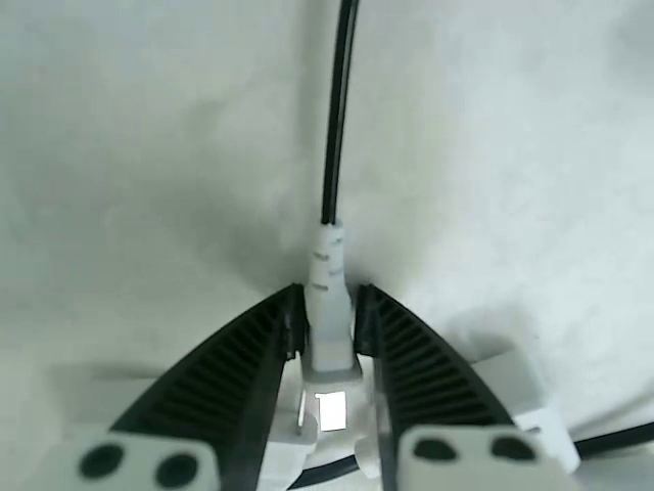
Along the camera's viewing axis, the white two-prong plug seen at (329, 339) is 120 millimeters out.
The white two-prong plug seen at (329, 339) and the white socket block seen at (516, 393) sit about 50 millimeters from each other.
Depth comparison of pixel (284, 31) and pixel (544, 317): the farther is pixel (544, 317).
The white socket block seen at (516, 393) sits 120 millimeters from the camera.
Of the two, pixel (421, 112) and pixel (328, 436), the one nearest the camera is pixel (421, 112).
